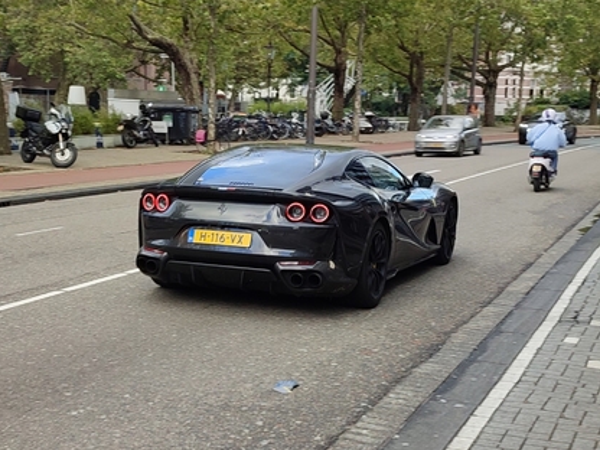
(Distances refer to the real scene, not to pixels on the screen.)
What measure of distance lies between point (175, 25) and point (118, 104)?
28.1 feet

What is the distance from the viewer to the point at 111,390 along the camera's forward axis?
16.3 ft

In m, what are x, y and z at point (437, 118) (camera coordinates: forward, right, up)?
(32.43, 5.21, 4.01)

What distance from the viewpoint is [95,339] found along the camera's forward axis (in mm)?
6049

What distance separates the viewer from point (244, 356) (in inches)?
225

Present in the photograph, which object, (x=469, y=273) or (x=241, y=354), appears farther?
(x=469, y=273)

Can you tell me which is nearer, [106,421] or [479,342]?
[106,421]

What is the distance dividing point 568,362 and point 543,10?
44414 millimetres

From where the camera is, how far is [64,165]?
74.3ft

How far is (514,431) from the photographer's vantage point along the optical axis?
4.36m

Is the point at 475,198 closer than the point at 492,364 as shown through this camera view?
No

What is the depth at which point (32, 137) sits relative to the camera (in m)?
23.5

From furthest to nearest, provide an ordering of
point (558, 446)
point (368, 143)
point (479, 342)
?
point (368, 143) > point (479, 342) > point (558, 446)

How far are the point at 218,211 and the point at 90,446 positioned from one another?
2938 millimetres

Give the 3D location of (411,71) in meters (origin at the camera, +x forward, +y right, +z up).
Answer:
(51.73, 6.76, 9.30)

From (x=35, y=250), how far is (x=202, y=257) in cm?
390

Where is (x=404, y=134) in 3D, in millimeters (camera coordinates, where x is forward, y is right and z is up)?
(50414, 6153, 5309)

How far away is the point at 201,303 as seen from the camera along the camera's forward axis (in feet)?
23.6

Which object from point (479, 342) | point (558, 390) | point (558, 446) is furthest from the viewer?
point (479, 342)

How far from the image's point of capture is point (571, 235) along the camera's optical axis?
11761 millimetres

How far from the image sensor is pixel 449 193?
942 cm

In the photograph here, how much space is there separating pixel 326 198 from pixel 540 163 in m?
12.0

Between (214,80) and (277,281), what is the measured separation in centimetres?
2277
